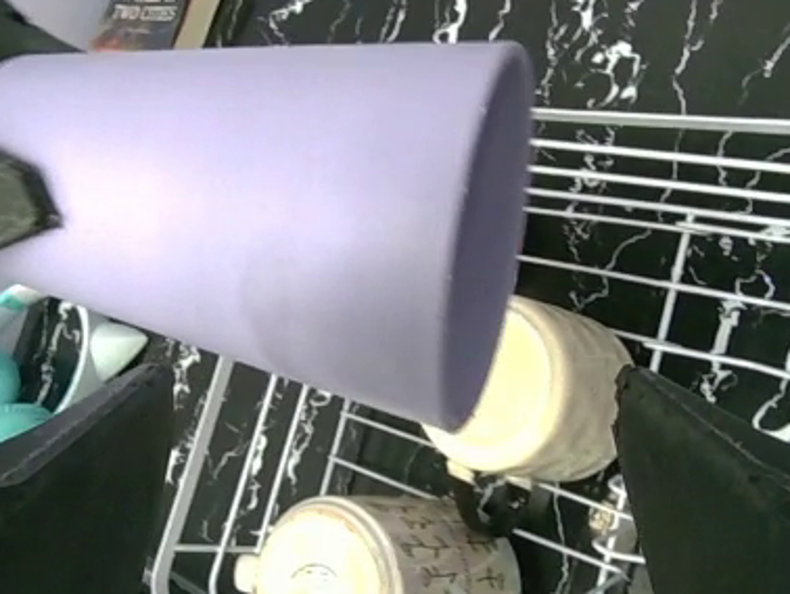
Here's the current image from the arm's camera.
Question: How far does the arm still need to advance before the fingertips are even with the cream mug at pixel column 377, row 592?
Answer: About 4.1 centimetres, forward only.

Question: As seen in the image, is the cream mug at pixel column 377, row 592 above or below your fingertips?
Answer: In the image, the cream mug at pixel column 377, row 592 is below the fingertips.

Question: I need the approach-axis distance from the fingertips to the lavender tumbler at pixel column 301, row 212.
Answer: 2.8 centimetres more.

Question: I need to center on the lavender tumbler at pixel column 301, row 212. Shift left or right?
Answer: It's left for the lavender tumbler at pixel column 301, row 212.

